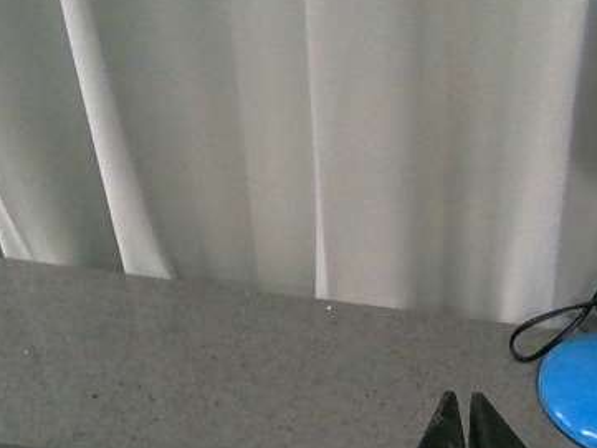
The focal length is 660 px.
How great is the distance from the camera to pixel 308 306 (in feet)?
2.01

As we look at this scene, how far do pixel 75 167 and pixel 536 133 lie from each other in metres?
0.42

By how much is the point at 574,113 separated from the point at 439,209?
0.15 meters

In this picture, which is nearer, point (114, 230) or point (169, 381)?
point (169, 381)

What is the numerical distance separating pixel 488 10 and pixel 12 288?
1.654 ft

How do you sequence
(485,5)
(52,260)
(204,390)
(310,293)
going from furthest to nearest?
(52,260) → (310,293) → (204,390) → (485,5)

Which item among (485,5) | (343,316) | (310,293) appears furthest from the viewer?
(310,293)

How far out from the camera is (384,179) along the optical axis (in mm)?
544

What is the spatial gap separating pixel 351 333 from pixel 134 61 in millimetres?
287

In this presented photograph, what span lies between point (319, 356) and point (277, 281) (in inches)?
5.16

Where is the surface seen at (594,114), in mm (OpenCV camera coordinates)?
(216, -81, 461)

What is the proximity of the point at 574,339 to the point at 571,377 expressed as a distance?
4.9 centimetres

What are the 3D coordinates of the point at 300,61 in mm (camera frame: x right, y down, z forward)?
(3, -128, 535)

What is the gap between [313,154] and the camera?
22.32 inches

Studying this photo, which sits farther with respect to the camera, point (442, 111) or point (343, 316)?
point (343, 316)

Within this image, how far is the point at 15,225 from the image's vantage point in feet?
2.24

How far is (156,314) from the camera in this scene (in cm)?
61.5

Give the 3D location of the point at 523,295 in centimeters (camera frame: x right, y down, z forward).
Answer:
(19.5, 6.2, 55.1)

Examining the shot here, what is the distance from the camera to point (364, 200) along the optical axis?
556 millimetres

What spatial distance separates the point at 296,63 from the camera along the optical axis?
0.54 meters

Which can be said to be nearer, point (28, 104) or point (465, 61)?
point (465, 61)

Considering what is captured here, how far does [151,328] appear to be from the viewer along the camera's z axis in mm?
597

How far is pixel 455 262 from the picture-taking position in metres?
0.60
